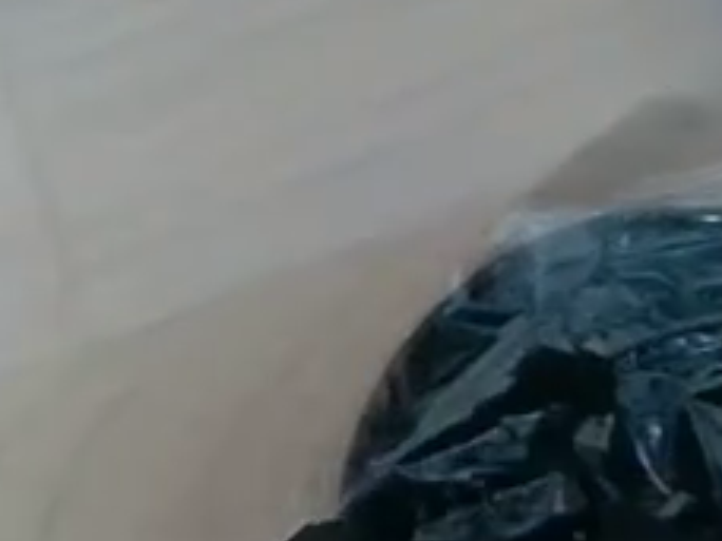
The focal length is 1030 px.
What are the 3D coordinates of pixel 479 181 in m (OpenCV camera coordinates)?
(0.012, -0.009, 0.108)

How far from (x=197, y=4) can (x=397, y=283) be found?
0.118 feet

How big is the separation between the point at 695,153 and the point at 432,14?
0.102ft

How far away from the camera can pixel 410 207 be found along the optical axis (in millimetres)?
108

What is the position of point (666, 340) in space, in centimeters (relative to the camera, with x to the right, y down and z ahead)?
(3.1, 0.7, 10.5)

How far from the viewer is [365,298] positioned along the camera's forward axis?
0.107 meters

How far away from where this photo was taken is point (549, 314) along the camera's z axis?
106mm

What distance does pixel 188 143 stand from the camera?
0.359ft

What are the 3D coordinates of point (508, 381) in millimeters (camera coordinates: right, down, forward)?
(15, 11, 105)

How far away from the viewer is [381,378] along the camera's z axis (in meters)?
0.106

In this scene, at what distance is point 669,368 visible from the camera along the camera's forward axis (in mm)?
104

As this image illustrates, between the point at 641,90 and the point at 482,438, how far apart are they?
40 millimetres

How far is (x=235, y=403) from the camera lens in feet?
0.352

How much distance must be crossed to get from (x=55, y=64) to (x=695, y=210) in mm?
69

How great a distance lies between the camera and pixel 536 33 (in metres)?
0.109

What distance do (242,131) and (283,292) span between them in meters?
0.017

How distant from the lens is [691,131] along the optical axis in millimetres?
108

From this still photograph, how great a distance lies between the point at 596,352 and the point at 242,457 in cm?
3.8
